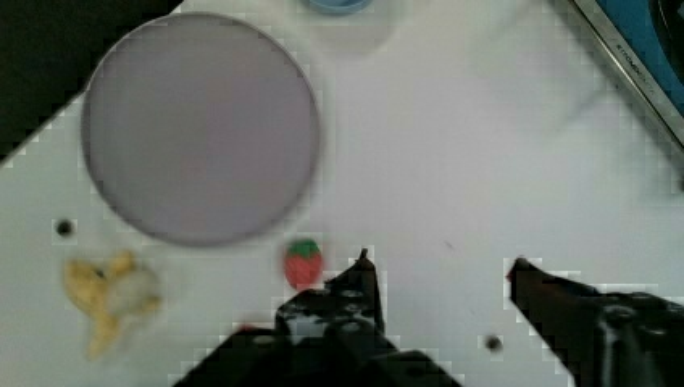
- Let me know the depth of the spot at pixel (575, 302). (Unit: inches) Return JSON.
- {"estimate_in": 5.3}
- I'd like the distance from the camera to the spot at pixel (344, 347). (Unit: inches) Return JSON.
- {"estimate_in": 4.0}
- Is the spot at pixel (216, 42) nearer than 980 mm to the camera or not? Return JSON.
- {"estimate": true}
